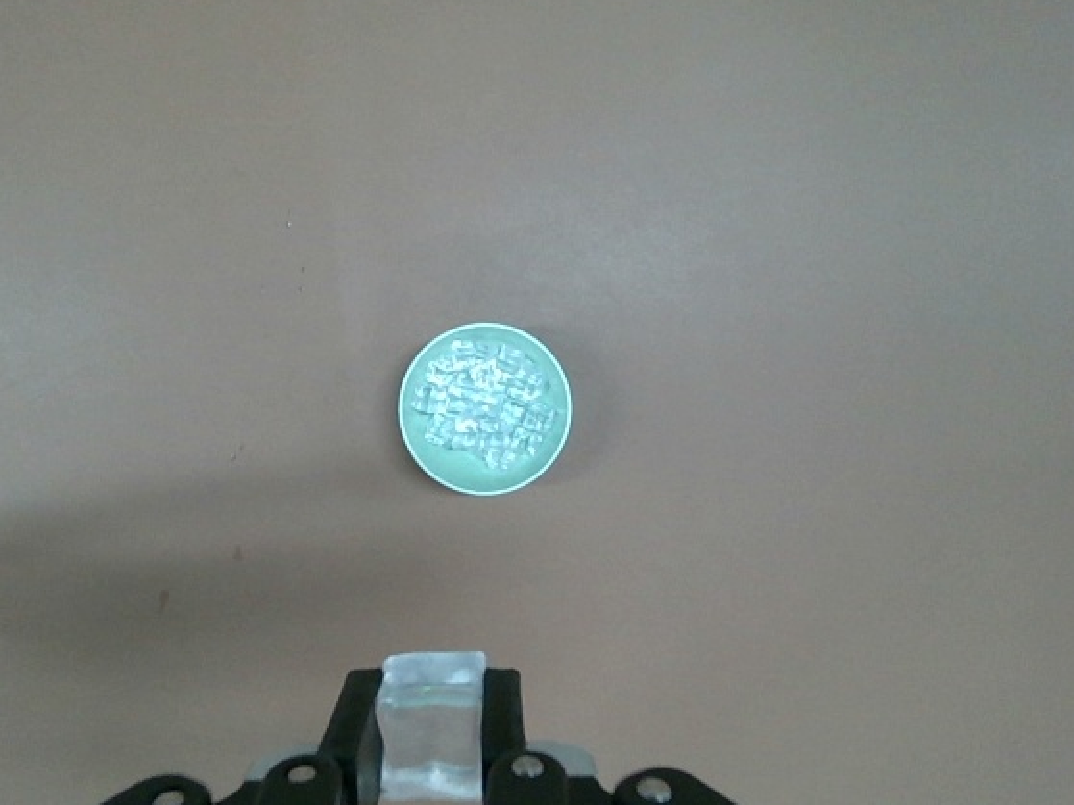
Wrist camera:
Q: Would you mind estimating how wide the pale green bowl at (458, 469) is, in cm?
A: Close to 13.5 cm.
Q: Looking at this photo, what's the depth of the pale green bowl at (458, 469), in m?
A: Its depth is about 0.602 m.
